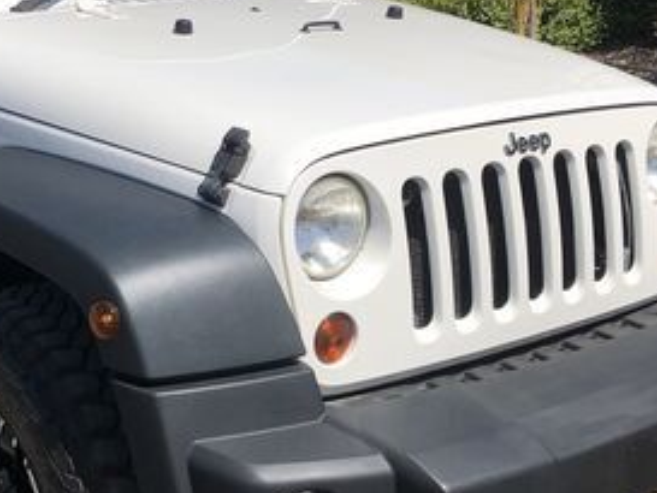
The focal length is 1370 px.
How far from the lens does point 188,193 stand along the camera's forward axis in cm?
260

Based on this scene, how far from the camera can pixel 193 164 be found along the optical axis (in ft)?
8.57

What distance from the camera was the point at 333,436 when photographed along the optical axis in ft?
7.99

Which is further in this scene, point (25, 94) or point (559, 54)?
point (559, 54)

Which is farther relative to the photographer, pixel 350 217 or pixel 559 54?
pixel 559 54

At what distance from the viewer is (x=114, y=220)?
250 cm

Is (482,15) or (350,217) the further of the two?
(482,15)

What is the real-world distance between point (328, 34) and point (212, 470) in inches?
56.8

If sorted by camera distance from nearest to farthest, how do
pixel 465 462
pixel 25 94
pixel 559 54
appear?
pixel 465 462, pixel 25 94, pixel 559 54

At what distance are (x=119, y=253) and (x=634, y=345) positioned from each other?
45.7 inches

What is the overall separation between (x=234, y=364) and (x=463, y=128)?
70cm

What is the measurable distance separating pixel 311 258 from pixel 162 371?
0.39 metres

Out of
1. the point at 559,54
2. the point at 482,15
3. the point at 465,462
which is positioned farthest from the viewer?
the point at 482,15

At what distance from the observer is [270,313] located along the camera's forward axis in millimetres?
2438

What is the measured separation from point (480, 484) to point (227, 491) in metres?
0.43

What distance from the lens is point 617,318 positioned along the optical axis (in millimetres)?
3104

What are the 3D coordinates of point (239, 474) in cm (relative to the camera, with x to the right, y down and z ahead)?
(-15, 38, 230)

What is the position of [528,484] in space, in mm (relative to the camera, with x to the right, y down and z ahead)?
(347, 416, 2449)

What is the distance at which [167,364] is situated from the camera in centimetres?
234

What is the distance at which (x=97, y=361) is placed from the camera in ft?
8.44

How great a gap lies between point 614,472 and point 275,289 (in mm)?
726

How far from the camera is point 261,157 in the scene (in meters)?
2.52

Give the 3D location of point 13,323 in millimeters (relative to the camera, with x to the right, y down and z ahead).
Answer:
(-615, 151, 2653)
